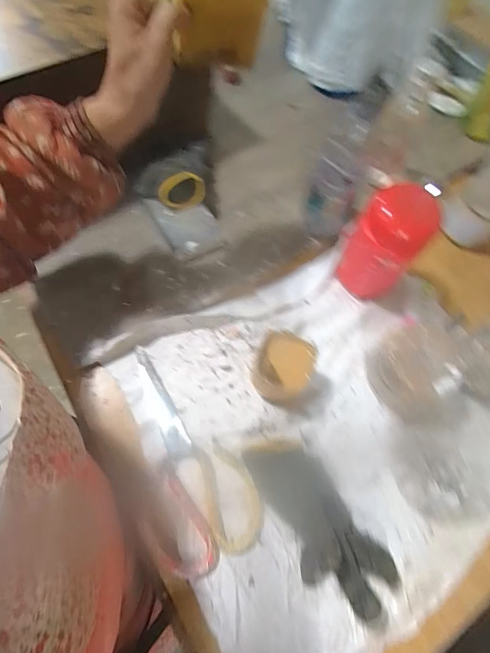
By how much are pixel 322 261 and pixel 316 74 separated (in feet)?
1.23

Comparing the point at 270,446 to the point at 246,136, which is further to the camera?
the point at 246,136

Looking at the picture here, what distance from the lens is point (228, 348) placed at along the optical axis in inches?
18.50

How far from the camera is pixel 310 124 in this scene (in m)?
0.62

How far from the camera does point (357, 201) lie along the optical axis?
473 mm

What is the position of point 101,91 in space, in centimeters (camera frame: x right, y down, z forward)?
(-12.1, -19.8, 31.2)

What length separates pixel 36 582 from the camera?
194 millimetres

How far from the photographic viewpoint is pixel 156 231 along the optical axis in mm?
521

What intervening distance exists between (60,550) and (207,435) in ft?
0.72

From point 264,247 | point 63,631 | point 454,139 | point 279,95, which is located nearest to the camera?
point 63,631

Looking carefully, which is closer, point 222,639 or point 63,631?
point 63,631

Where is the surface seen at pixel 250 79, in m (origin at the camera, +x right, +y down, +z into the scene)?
(0.009, -0.462, 0.701)

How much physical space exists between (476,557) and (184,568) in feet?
0.97

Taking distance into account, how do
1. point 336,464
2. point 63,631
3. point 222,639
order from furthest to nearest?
point 336,464 → point 222,639 → point 63,631

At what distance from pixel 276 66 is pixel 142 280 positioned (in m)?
0.51

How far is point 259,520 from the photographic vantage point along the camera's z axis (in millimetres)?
387

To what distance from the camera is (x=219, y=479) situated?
402 millimetres

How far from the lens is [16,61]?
0.43 meters

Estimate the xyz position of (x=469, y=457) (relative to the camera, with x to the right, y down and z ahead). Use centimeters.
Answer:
(25.5, 15.0, 44.0)

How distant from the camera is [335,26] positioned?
1.882 ft

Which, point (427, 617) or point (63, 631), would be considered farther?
point (427, 617)

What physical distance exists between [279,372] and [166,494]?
6.80 inches

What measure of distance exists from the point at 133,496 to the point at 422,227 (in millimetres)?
418
